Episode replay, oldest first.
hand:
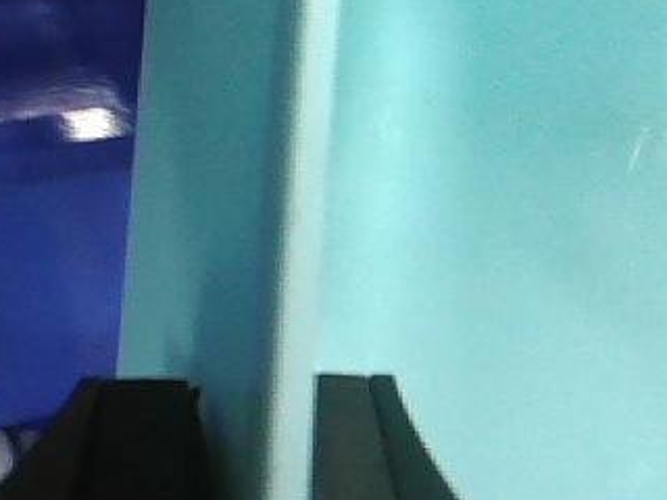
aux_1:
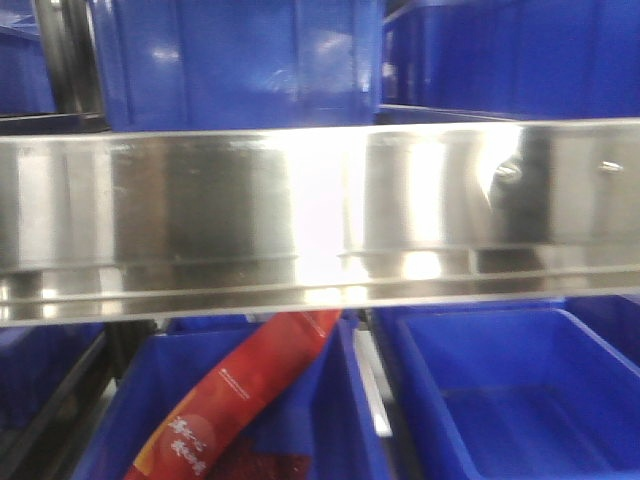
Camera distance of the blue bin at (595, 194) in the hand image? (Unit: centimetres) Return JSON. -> {"answer_cm": 22.8}
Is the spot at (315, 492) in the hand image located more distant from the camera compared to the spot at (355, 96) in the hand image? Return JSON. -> {"answer": false}
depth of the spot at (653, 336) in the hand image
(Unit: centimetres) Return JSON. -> {"answer_cm": 22.8}
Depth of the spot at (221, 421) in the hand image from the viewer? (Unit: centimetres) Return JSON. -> {"answer_cm": 11.0}
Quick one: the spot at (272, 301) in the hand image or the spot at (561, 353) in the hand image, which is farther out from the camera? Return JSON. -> {"answer": "spot at (561, 353) in the hand image"}
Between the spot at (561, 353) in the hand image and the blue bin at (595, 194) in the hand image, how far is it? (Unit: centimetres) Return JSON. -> {"answer_cm": 3.6}
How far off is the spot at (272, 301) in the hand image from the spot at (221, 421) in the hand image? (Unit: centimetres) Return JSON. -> {"answer_cm": 1.5}
